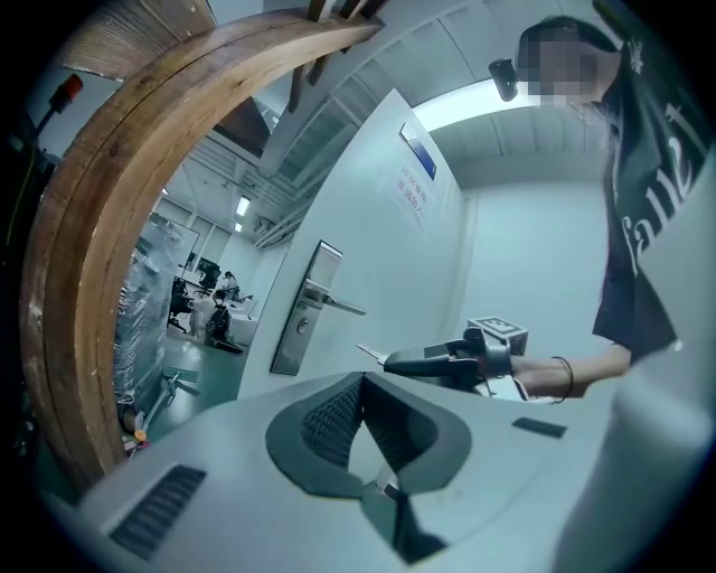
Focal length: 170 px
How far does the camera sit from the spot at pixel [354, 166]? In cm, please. 43.4
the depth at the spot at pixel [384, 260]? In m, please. 0.548
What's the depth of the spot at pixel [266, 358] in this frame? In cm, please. 33.8
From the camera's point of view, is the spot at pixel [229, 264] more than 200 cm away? Yes.
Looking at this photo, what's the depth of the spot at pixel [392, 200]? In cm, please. 55.0
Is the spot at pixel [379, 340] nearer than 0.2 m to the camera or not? No.
